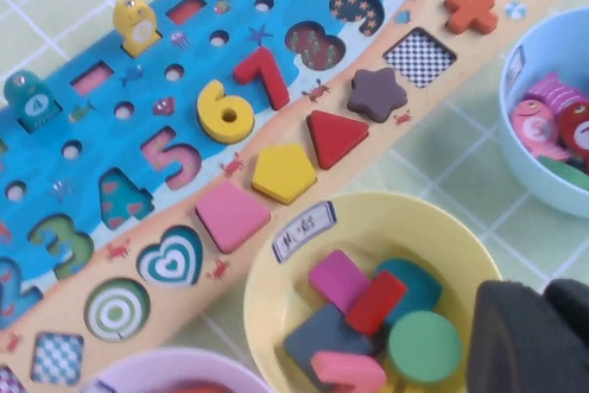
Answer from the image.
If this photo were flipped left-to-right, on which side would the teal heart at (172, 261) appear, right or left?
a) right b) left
a
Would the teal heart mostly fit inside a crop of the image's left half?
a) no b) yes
b
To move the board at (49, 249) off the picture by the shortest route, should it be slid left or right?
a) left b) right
a
